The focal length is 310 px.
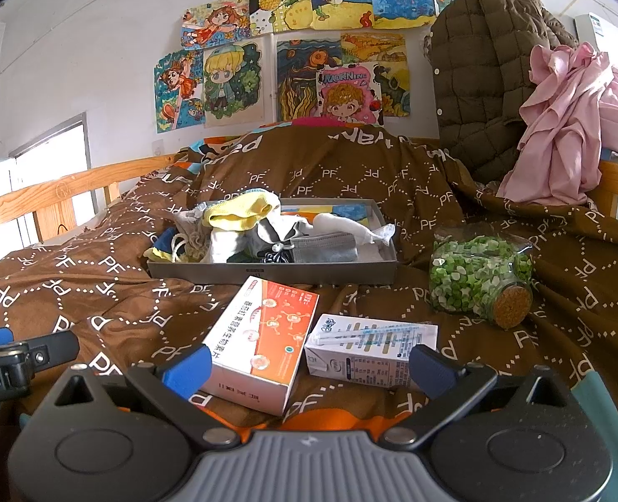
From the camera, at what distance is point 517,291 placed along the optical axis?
250mm

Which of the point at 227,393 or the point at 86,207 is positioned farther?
the point at 86,207

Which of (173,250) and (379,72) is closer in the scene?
(173,250)

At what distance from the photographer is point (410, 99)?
1092 mm

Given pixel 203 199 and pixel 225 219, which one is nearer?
pixel 225 219

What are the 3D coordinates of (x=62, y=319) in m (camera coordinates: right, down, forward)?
(-0.274, 0.070, 0.254)

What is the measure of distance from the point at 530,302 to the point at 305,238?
293mm

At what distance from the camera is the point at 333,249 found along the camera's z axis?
423 millimetres

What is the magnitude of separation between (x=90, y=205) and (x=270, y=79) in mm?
1112

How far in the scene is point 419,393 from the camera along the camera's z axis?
22.4 centimetres

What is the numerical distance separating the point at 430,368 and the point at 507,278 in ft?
0.758

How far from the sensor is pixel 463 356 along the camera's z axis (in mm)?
237

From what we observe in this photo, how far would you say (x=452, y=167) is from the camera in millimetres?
708

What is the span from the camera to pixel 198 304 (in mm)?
368

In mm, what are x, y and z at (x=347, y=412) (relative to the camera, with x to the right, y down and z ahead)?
(30, 124, 213)

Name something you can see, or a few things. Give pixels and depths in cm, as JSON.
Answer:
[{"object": "orange-and-white box", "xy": [265, 337], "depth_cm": 24.8}, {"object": "white carton", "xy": [369, 349], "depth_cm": 24.7}, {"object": "grey face mask", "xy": [323, 247], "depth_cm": 42.3}, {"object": "grey tray", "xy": [273, 272], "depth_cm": 40.5}, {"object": "yellow sock", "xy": [240, 212], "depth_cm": 41.6}, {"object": "brown jacket", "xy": [485, 79], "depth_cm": 65.9}]

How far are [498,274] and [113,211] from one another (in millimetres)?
729

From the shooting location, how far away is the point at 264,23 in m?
1.032
